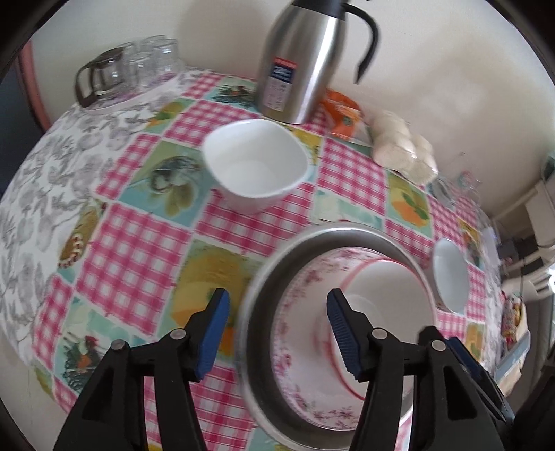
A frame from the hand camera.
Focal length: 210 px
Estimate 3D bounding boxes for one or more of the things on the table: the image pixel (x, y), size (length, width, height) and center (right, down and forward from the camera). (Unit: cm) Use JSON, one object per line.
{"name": "small white bowl", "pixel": [255, 163], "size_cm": [11.7, 11.0, 6.2], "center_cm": [-2.7, -6.5, 24.6]}

